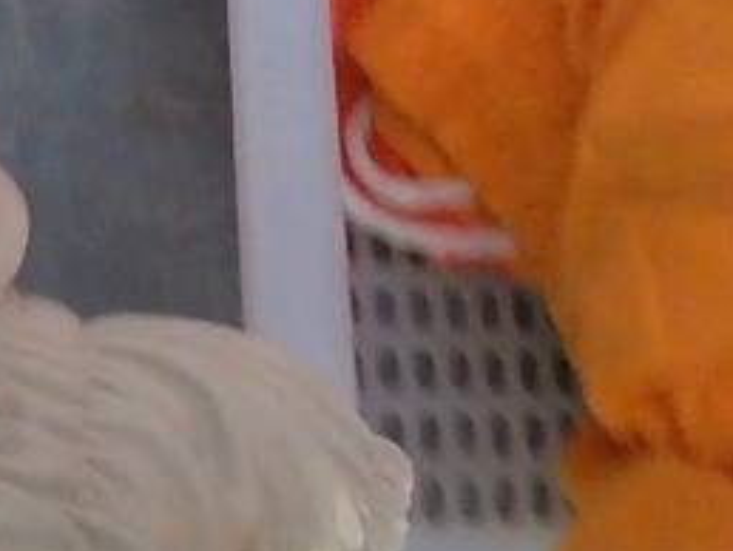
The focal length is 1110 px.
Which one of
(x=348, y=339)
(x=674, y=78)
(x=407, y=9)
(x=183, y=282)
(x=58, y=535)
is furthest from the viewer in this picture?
(x=183, y=282)

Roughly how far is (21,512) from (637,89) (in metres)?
0.167

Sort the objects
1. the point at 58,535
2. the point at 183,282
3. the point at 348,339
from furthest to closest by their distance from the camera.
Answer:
1. the point at 183,282
2. the point at 348,339
3. the point at 58,535

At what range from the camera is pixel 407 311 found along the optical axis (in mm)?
284

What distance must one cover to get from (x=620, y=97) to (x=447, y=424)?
100mm

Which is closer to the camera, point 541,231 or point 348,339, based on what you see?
point 348,339

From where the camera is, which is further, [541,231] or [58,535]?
[541,231]

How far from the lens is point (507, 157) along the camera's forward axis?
0.839ft

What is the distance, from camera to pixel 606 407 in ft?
0.685

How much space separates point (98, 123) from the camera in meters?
0.274

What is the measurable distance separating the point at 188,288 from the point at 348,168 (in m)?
0.049

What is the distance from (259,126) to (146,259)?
10.5 cm

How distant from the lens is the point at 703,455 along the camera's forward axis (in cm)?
20.5

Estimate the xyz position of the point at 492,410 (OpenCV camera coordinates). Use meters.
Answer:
(0.030, 0.033, 0.287)

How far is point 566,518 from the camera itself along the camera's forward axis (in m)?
0.287

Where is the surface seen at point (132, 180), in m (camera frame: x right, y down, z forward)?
(-0.059, -0.024, 0.273)

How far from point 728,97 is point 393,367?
0.111 metres

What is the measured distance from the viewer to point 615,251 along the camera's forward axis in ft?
0.683

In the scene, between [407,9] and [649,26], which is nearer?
[649,26]

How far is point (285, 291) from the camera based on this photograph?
16.8 centimetres

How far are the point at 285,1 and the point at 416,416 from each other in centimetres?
12.9

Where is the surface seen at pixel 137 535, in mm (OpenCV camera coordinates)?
(-15, 17, 72)

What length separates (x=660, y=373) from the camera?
0.198 meters
